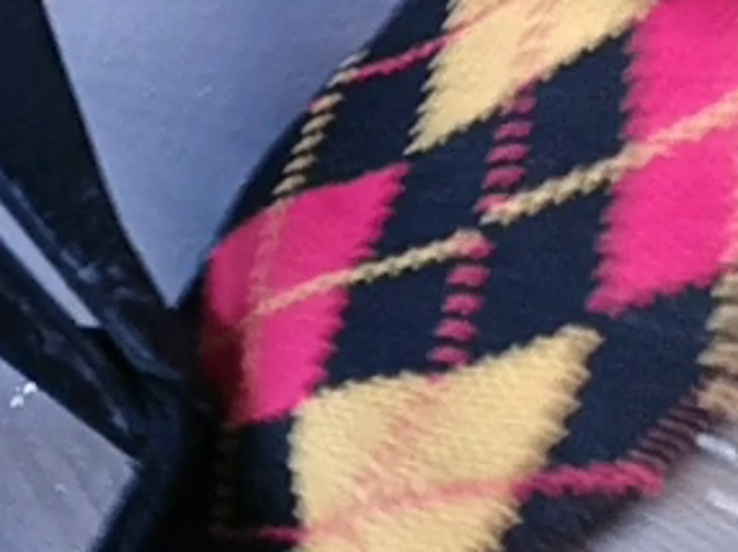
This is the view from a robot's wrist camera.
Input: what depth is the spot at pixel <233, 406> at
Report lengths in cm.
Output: 12.2
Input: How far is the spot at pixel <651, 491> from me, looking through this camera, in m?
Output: 0.085
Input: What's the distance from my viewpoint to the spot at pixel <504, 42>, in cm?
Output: 11.3
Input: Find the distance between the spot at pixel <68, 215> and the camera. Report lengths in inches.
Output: 4.1
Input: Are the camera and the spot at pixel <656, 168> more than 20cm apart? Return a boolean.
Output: False
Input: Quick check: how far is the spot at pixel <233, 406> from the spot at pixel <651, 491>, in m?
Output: 0.061
